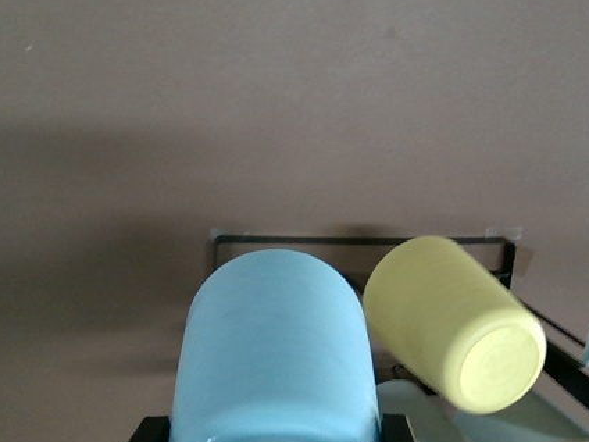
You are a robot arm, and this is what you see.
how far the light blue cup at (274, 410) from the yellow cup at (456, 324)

Approx. 6.6 inches.

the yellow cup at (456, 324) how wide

Approx. 2.8 inches.

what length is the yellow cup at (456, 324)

Approx. 4.3 inches.

